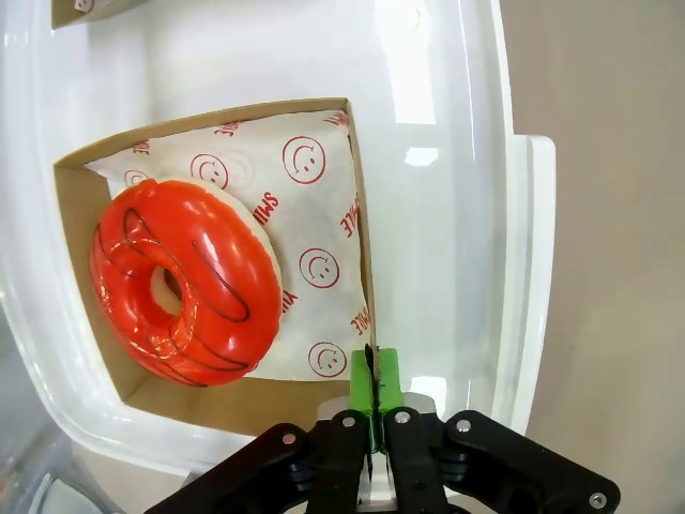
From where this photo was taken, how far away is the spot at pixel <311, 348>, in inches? 6.9
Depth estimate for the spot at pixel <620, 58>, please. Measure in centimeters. 12.4
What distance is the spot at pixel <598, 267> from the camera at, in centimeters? 15.6
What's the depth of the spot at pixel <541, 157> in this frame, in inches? 4.7
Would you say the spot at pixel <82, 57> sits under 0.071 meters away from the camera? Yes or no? no
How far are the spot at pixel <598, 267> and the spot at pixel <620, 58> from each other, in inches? 3.9
